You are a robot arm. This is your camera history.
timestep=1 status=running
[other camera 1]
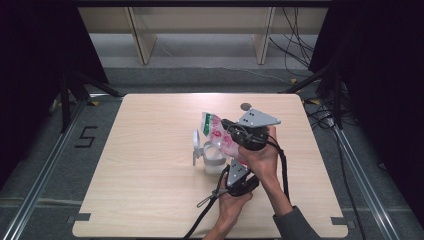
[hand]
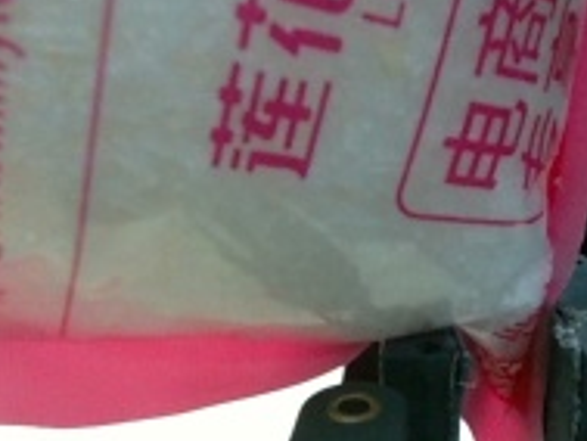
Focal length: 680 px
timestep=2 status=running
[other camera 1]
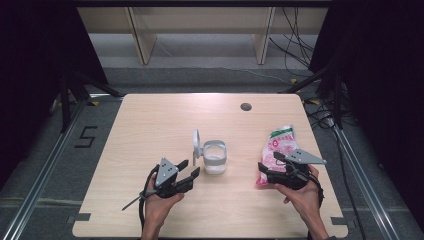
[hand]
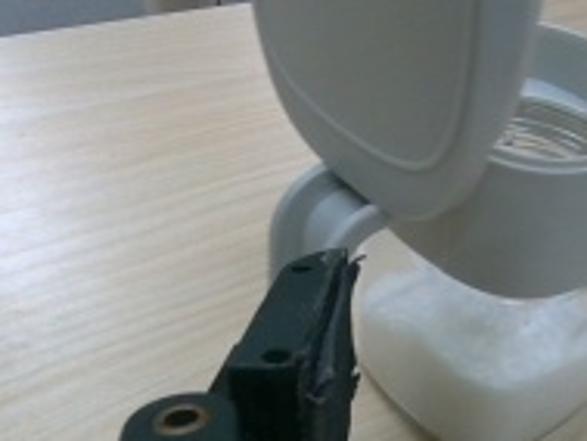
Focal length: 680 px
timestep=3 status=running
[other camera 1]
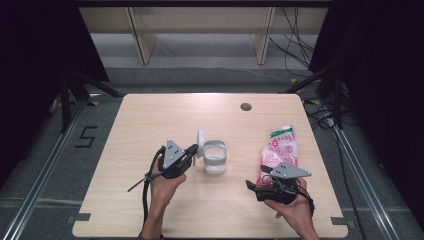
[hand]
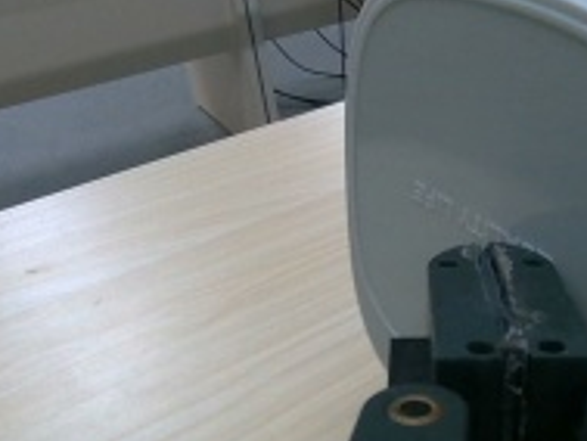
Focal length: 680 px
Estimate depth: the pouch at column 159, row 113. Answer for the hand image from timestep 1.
Approx. 6.3 centimeters.
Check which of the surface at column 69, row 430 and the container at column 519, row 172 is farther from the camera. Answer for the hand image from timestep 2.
The surface at column 69, row 430.
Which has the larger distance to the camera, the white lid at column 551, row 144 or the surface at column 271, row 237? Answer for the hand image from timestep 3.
The surface at column 271, row 237.
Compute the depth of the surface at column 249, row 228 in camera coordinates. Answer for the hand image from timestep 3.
Approx. 39.3 centimeters.
